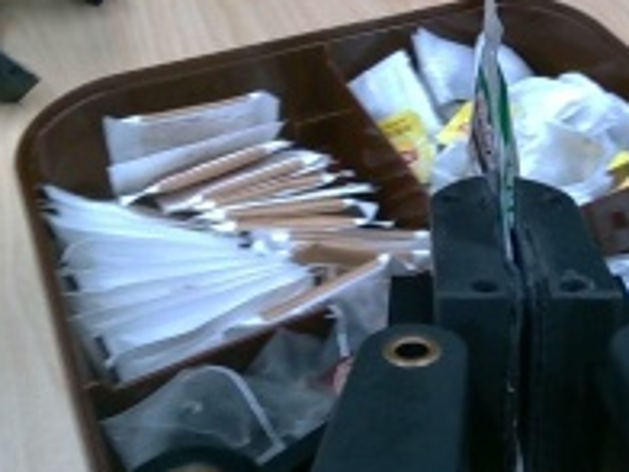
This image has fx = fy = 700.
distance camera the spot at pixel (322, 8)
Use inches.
16.8 in

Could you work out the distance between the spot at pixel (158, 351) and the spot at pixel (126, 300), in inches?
0.8 in

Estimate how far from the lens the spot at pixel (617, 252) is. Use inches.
11.3 in

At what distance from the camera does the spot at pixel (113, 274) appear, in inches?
9.2 in

